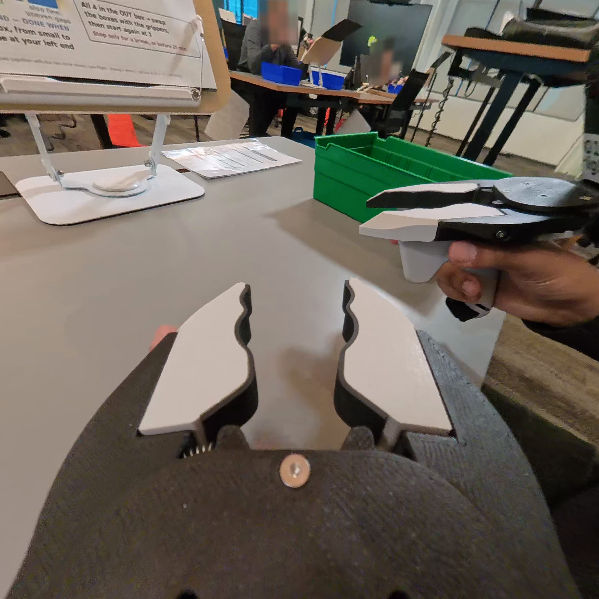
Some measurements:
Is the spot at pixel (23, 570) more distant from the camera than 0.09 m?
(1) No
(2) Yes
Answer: (1) No
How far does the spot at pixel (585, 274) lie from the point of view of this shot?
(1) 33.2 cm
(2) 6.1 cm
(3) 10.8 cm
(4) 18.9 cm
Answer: (4) 18.9 cm
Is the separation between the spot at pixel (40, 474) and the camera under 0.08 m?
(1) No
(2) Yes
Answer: (1) No
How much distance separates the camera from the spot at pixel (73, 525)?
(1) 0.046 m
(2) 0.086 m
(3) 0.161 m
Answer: (1) 0.046 m
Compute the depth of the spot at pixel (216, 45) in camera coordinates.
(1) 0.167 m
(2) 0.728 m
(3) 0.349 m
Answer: (3) 0.349 m
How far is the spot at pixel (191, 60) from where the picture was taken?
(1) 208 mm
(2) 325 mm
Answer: (2) 325 mm
